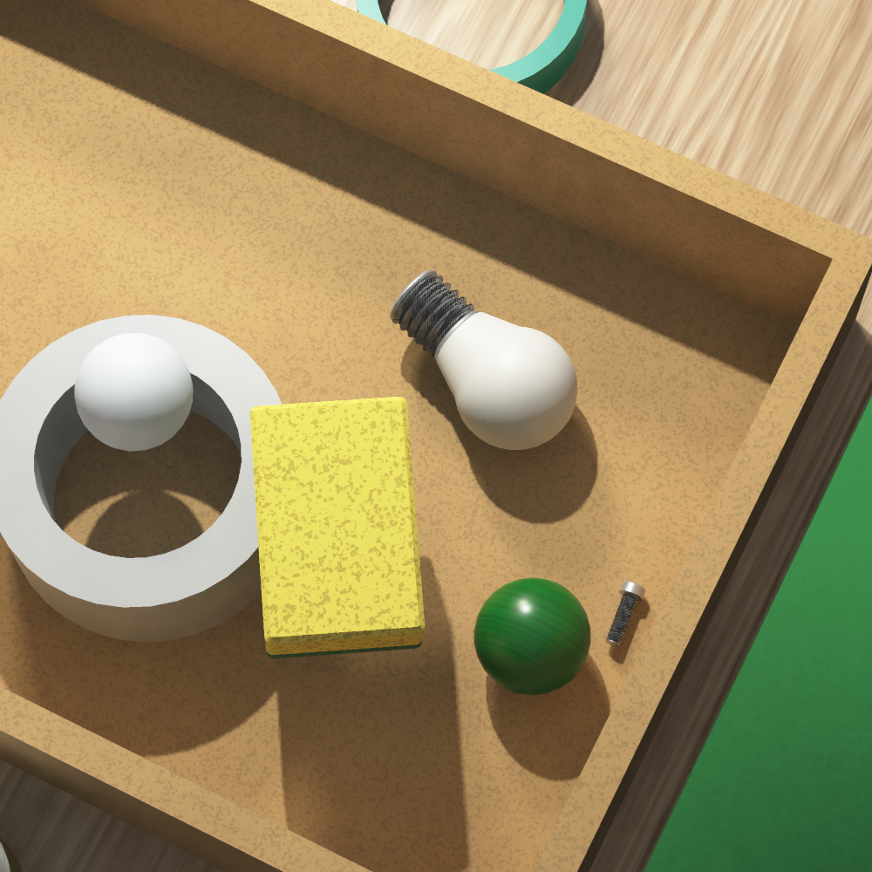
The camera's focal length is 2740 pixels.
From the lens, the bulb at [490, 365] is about one hundred one centimetres away.
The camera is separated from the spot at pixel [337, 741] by one hundred one centimetres.
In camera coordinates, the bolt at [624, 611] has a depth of one hundred two centimetres.
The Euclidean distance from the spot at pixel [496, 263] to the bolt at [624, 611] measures fifteen centimetres.
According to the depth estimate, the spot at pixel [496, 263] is one hundred seven centimetres from the camera.
